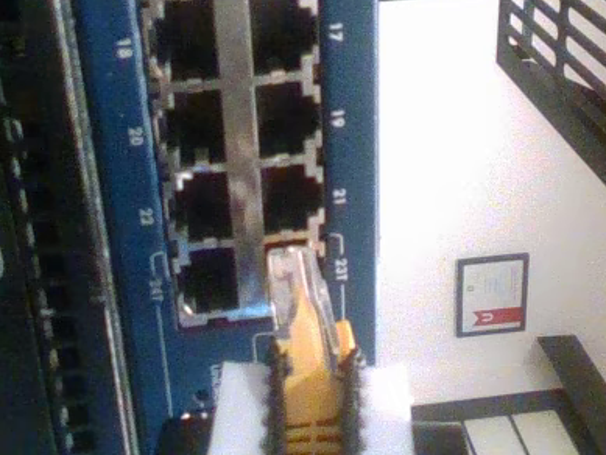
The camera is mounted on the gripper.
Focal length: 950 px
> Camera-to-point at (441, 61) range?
The depth is 4.38m.
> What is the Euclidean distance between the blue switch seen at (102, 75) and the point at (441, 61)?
Straight line: 4.36m.
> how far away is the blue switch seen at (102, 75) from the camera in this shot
Its depth is about 0.14m.
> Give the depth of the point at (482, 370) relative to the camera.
5.82m from the camera.
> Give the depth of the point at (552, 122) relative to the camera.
0.52m from the camera.
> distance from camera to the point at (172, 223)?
0.16m from the camera.
